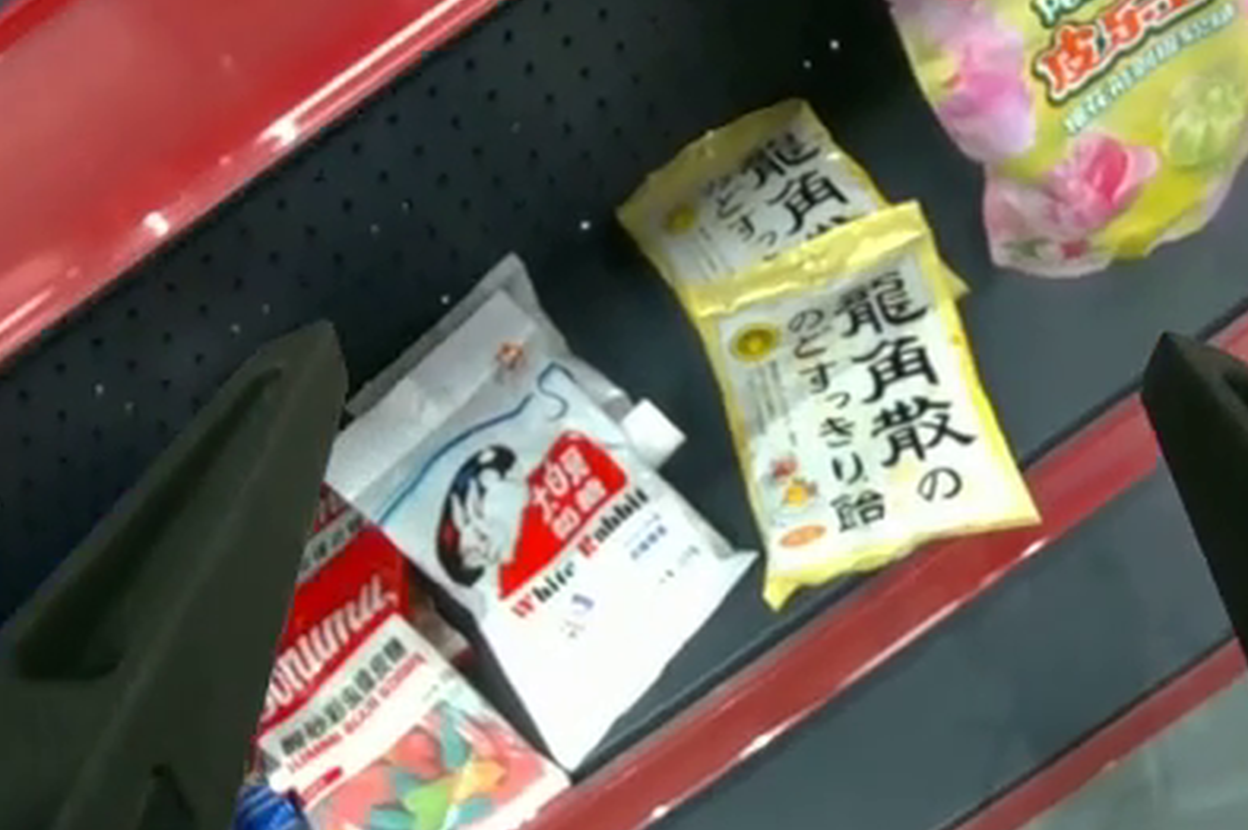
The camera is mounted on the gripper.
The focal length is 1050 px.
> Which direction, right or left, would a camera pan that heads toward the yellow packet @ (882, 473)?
right
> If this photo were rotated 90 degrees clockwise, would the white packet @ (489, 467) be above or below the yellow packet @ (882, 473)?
above
